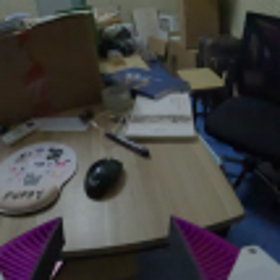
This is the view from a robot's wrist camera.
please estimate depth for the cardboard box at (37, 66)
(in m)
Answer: 0.655 metres
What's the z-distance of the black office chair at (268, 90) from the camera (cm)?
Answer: 124.3 centimetres
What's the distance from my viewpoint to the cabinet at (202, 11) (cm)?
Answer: 195.3 centimetres
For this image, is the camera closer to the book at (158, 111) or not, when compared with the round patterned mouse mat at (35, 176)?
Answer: no
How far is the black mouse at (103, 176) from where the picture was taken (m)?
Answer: 0.441 metres
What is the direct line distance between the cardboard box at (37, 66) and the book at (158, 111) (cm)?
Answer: 40.7 centimetres
